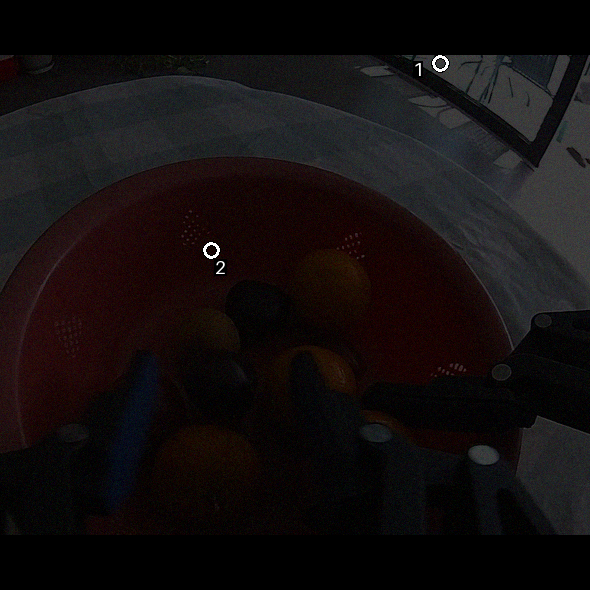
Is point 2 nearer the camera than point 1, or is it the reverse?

Point 2.

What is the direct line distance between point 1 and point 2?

~257.9 centimetres

